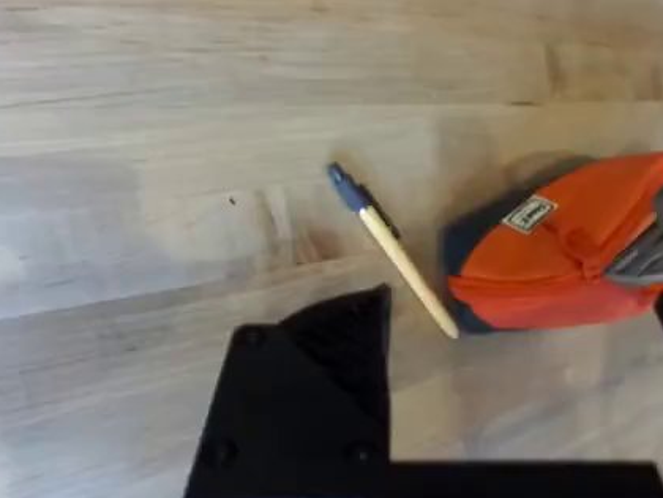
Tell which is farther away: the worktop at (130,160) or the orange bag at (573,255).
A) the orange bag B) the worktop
A
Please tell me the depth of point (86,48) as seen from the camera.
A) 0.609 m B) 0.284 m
B
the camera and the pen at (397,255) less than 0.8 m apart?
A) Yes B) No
A
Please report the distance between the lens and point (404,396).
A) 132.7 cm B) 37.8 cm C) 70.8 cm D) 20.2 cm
B
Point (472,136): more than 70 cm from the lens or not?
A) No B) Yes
A
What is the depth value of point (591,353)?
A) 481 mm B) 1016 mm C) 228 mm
A
